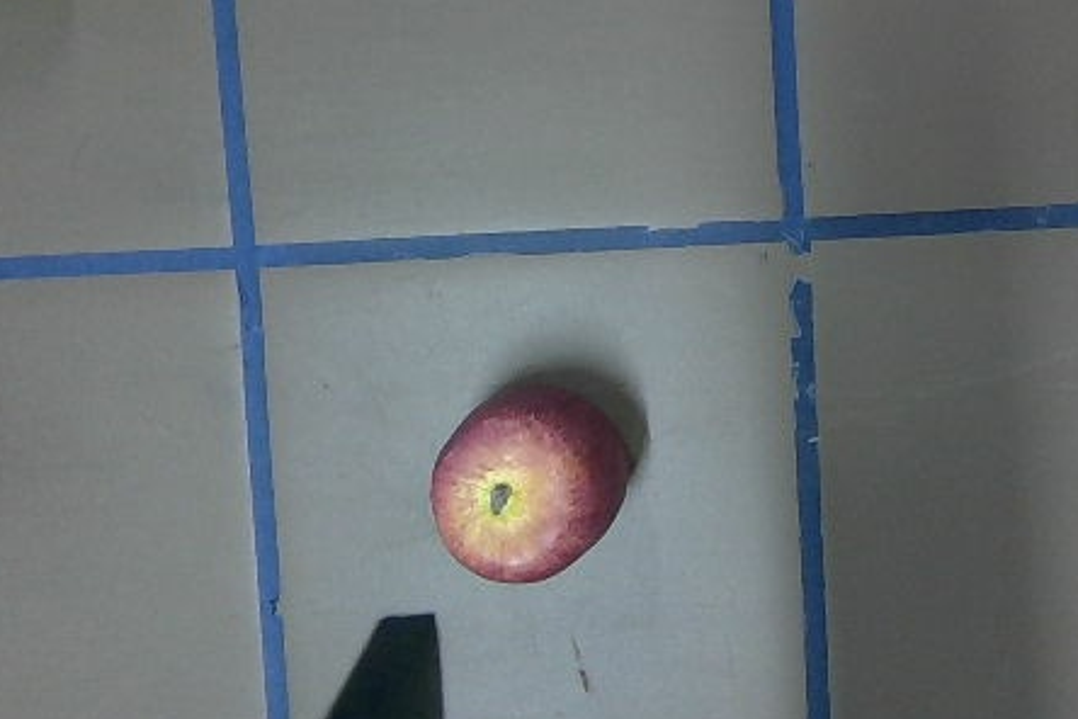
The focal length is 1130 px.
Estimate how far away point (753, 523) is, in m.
0.49
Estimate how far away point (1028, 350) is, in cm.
48.0
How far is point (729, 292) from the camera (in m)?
0.48
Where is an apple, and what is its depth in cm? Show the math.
Position in the image: (528, 482)
Edges: (463, 565), (592, 404)
Size in the image = √((592 − 463)² + (565 − 404)²) = 206 px
Physical size ≈ 8.0 cm
Distance from the camera = focal length × physical size / size in the image = 1130 × 8.0 / 206 = 43.9 cm
